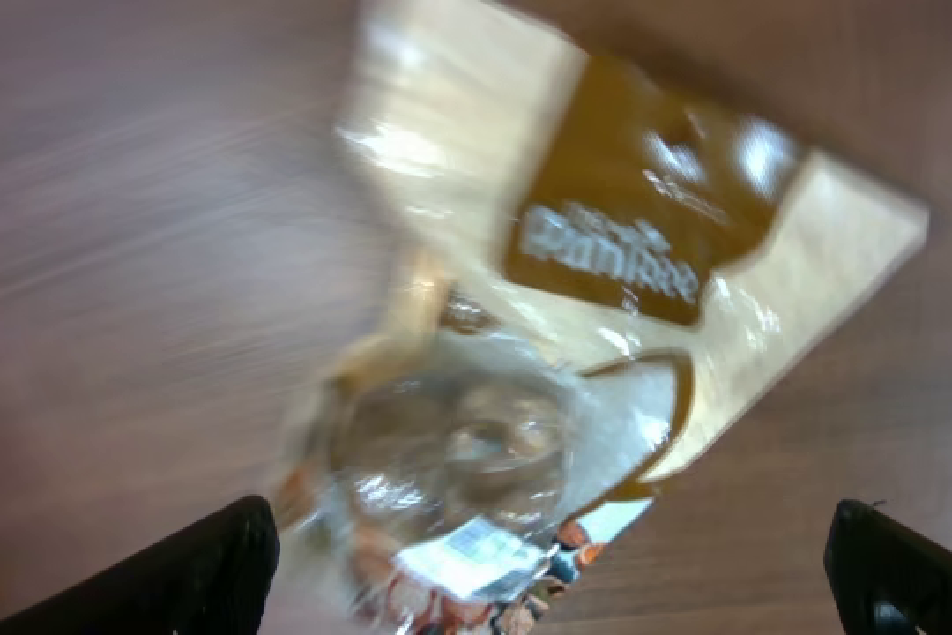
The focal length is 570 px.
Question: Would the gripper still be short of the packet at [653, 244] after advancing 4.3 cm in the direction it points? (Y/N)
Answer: Y

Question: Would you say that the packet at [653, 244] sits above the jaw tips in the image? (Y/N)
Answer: Y

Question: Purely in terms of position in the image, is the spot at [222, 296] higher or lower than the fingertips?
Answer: higher

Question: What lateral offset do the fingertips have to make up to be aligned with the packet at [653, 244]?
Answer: right: 3.2 cm

